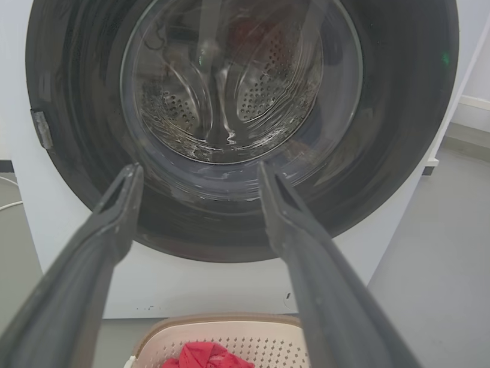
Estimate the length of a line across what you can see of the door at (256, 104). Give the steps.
Physical size ≈ 49.4 cm
Opposite edges: (30, 104), (447, 104)
Size in pixels = 447 - 30 = 417 px
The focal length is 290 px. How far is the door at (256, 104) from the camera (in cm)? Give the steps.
Depth = focal length × physical size / size in pixels = 290 × 49.4 / 417 = 34.4 cm
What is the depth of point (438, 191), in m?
1.105
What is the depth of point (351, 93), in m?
0.385
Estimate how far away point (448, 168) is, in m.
1.270
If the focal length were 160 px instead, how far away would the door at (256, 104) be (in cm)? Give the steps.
Depth = focal length × physical size / size in pixels = 160 × 49.4 / 417 = 19.0 cm
